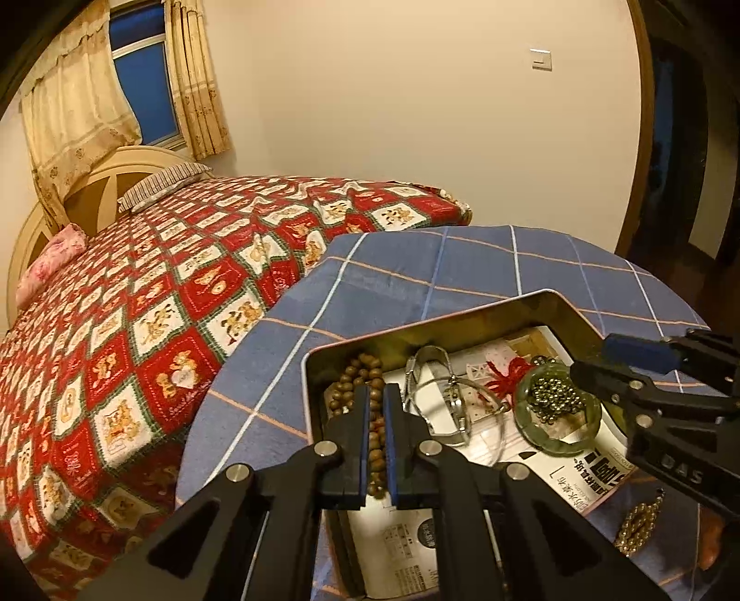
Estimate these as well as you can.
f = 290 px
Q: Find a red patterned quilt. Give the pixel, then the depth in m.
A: (138, 324), 0.278 m
